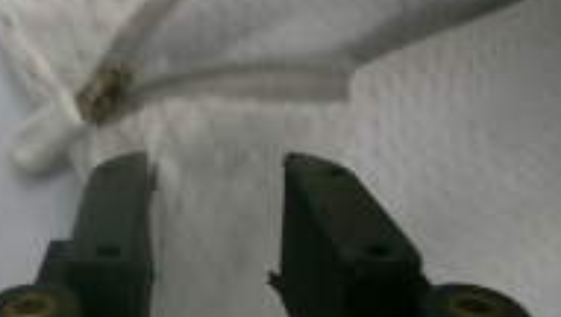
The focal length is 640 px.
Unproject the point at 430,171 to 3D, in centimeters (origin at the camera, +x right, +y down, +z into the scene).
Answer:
(3.8, 0.4, 17.9)

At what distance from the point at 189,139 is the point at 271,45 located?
3.8cm

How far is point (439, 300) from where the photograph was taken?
0.242 ft

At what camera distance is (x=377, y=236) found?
81mm

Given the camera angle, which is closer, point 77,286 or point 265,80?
point 77,286

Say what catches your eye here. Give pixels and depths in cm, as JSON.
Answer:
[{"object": "slider", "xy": [104, 89], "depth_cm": 11.9}]

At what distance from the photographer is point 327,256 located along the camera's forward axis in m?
0.080

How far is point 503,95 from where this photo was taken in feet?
0.645

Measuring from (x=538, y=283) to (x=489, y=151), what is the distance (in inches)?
1.52

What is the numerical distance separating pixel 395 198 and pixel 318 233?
91mm

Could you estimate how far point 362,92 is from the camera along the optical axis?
16.9 centimetres

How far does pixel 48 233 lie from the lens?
0.415 feet

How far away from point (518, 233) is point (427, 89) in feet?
0.156

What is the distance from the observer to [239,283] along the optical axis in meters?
0.126

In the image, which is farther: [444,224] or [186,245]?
[444,224]

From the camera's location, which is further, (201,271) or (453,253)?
(453,253)

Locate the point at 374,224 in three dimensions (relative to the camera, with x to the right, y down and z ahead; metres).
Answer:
(0.011, 0.008, 0.083)

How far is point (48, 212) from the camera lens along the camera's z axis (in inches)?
4.92
